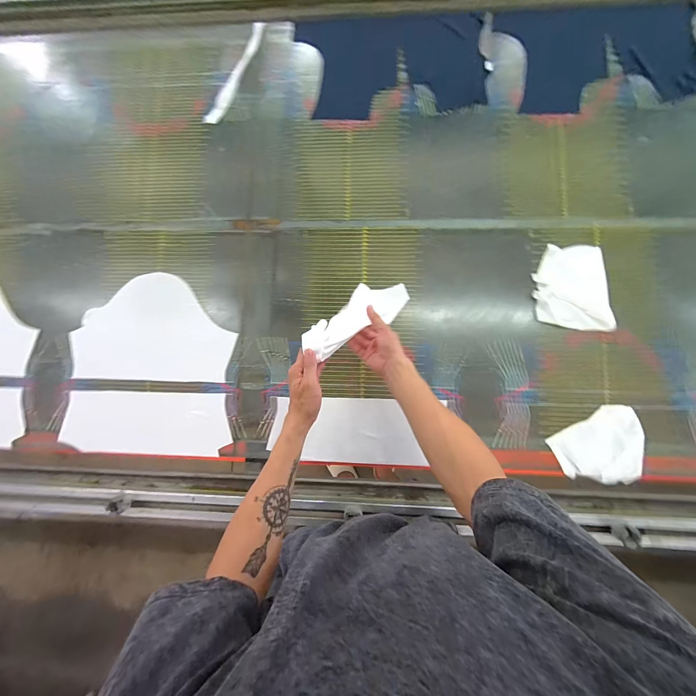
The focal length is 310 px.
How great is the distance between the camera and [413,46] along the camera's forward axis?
81.2cm

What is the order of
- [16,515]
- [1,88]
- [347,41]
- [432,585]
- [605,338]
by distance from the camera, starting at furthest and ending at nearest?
1. [16,515]
2. [1,88]
3. [347,41]
4. [605,338]
5. [432,585]

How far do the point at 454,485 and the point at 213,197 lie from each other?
821 millimetres

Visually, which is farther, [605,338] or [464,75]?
[464,75]

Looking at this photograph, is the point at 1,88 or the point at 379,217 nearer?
the point at 379,217

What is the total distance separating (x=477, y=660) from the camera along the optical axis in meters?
0.201

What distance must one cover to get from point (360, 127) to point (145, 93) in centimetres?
60.1

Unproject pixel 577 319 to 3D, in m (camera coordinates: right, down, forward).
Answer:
(0.494, -0.062, 0.665)

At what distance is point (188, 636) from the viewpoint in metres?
0.289

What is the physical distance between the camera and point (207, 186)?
2.538 ft

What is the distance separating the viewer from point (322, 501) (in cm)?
63.6

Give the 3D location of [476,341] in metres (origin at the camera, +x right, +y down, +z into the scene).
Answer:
(0.285, -0.014, 0.684)

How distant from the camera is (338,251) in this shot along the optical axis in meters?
0.736

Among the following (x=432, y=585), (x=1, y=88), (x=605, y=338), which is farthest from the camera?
(x=1, y=88)

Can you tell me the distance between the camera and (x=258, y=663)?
0.215 metres

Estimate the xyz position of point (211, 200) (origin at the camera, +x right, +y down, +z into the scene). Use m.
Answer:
(-0.340, -0.368, 0.772)

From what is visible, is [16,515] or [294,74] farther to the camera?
[16,515]

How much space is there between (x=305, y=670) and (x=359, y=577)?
0.374 feet

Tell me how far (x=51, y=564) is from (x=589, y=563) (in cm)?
203.0

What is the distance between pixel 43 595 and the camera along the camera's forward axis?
1.396 metres

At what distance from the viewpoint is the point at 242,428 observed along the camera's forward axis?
0.694 m

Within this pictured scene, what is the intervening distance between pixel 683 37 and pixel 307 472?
5.599ft

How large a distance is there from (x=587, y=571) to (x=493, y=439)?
1.333 feet
